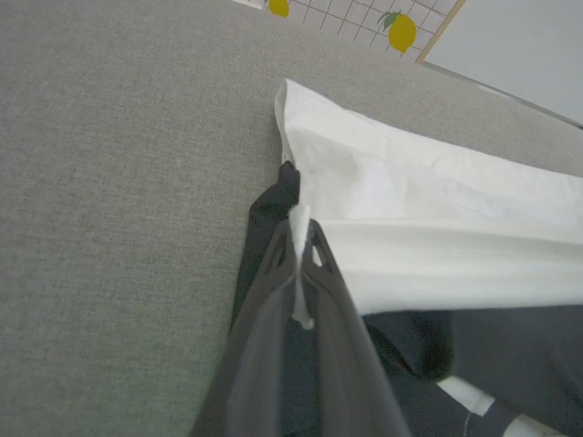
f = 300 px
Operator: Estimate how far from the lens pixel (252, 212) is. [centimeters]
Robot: About 17.4 cm
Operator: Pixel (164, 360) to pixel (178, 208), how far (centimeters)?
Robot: About 7.8 cm
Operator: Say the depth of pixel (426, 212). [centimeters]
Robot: About 21.1 cm
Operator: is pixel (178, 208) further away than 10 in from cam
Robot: No
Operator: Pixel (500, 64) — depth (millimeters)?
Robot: About 1047 mm
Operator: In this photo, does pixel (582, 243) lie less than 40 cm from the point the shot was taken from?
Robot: Yes
